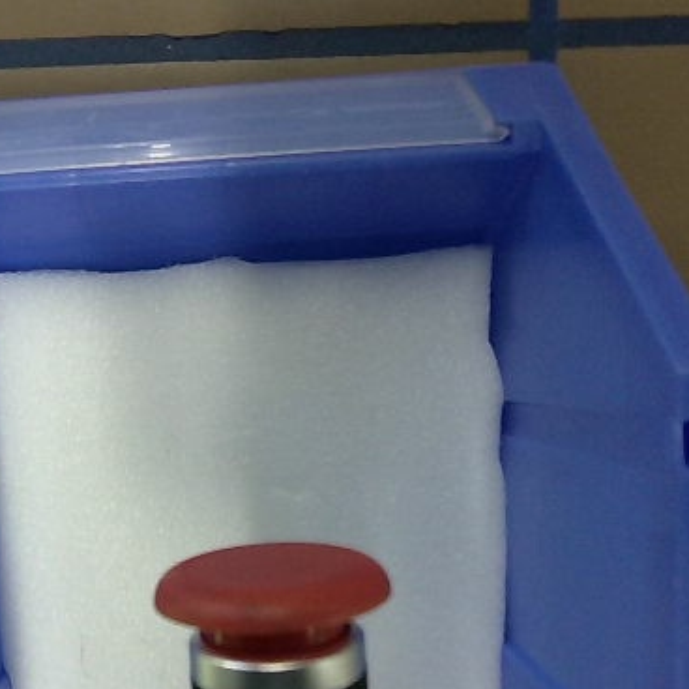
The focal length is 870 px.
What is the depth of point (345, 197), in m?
0.259
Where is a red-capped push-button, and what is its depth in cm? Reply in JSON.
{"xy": [263, 601], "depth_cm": 13.6}
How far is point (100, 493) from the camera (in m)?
0.289
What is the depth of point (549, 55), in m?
0.307
